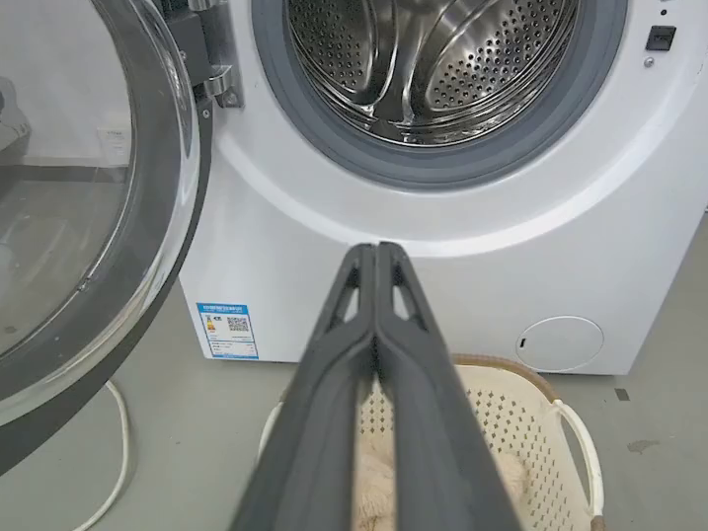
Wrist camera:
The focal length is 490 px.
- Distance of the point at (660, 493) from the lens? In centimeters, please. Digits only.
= 56.9
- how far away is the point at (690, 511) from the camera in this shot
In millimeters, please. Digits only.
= 550
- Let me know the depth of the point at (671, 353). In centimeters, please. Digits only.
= 72.7
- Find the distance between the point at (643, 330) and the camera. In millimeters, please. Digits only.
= 607
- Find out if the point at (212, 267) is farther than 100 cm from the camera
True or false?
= False
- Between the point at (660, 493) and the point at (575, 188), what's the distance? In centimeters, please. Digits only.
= 39.0
